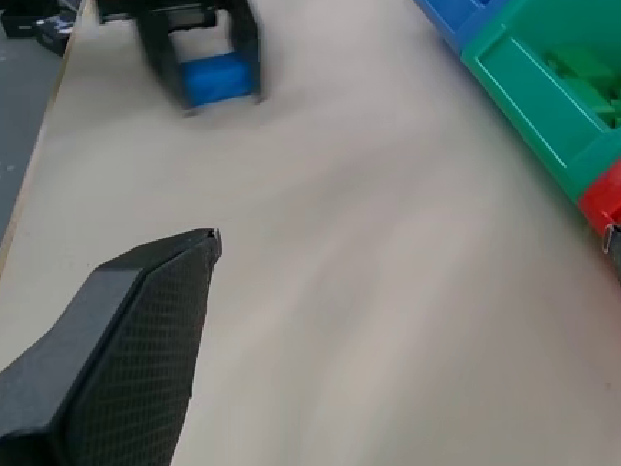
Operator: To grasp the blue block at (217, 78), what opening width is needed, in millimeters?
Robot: Approx. 22 mm
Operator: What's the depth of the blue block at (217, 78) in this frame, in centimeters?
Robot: Approx. 27.9 cm
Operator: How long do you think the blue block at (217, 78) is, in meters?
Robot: Approx. 0.032 m
